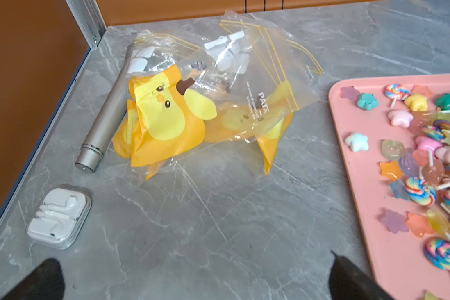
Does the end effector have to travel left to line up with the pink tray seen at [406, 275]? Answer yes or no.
no
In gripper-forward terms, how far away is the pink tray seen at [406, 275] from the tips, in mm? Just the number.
90
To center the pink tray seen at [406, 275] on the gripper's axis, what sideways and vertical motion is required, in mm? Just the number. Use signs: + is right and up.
[179, -132]
